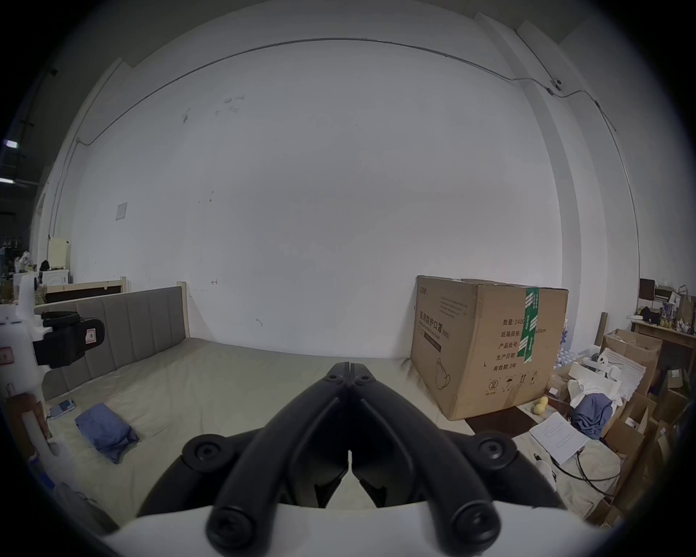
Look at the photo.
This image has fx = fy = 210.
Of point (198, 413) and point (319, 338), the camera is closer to point (198, 413).
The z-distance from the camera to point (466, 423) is 0.53 meters.
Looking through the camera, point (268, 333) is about 1.17 meters away.
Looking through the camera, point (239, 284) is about 1.16 meters away.
